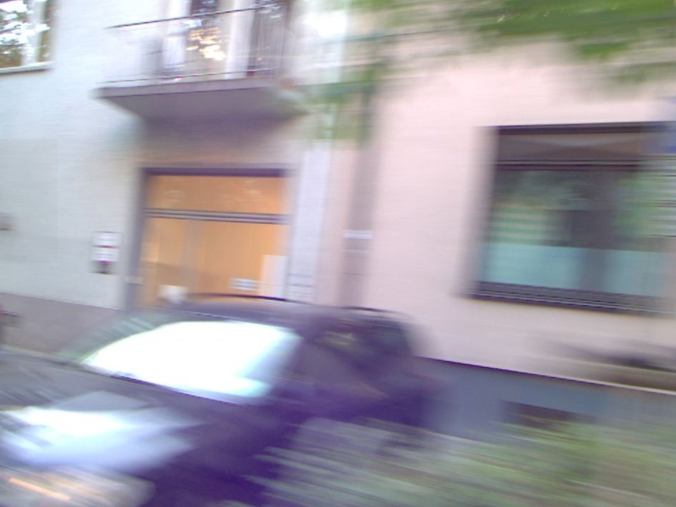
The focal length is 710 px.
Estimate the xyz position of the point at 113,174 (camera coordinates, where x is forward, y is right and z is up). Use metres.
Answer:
(11.43, -3.66, 1.24)

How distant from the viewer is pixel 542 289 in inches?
328

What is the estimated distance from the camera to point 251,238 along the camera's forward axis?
14534 mm

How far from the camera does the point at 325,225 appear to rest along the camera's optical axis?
9566 millimetres

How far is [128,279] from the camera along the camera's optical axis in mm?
11062

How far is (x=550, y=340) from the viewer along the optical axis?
8.05 m

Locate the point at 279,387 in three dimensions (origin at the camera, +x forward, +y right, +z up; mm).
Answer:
(3988, -340, -734)

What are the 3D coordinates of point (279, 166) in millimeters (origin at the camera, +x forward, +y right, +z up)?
(10024, -838, 1155)

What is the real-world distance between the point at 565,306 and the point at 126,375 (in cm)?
535

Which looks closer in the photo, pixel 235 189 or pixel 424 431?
pixel 424 431

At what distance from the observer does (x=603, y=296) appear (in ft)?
26.4

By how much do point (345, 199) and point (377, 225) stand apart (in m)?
0.56

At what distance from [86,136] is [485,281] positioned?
23.1ft

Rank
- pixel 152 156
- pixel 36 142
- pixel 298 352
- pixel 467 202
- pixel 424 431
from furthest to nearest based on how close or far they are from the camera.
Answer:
pixel 36 142 > pixel 152 156 > pixel 467 202 > pixel 424 431 > pixel 298 352

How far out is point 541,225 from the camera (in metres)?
8.96

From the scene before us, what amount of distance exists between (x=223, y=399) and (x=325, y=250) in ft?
18.4

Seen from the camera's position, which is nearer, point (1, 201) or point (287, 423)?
point (287, 423)

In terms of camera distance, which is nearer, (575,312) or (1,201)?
(575,312)

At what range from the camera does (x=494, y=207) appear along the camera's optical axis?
363 inches

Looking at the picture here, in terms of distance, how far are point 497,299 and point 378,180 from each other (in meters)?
2.11

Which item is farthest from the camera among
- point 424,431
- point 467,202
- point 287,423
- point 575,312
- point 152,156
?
point 152,156

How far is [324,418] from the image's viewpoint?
14.2ft

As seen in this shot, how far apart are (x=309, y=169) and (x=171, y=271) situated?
3751mm
